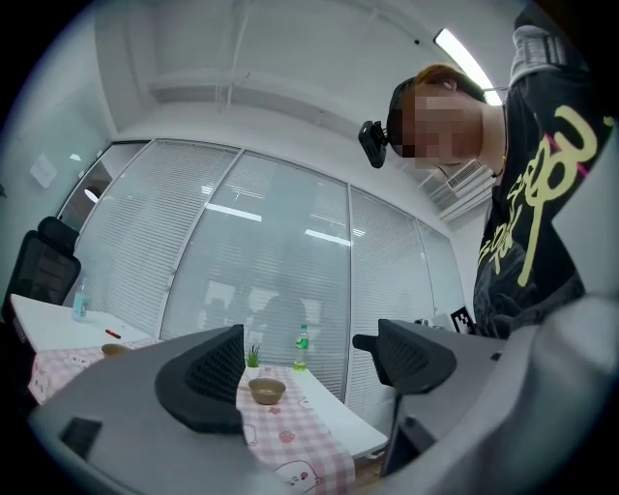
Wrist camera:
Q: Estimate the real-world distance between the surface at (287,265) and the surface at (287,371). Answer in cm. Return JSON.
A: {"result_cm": 59.2}
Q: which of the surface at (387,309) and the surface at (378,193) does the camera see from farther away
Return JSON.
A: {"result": "surface at (378,193)"}
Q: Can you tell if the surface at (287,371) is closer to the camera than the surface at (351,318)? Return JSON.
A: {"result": true}
